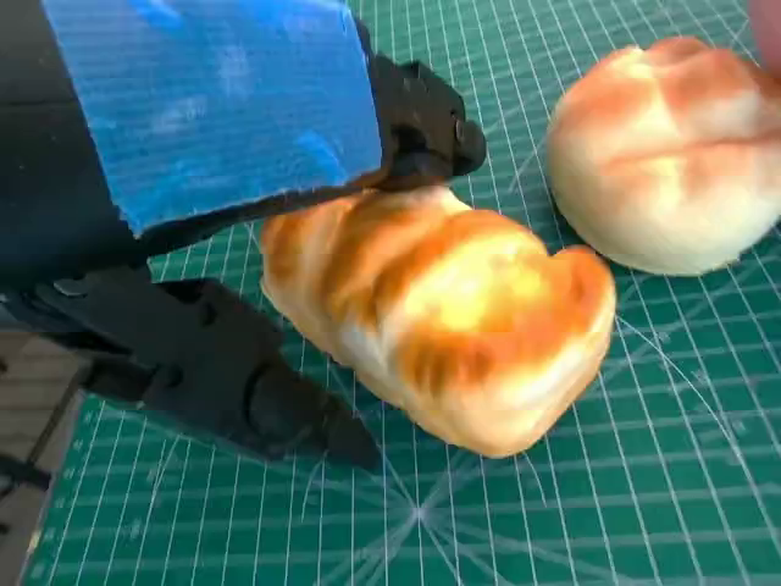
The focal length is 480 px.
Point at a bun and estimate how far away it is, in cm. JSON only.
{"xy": [666, 153], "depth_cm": 13.4}
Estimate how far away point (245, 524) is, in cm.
14.2
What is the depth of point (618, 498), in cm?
12.4
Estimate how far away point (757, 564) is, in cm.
11.1
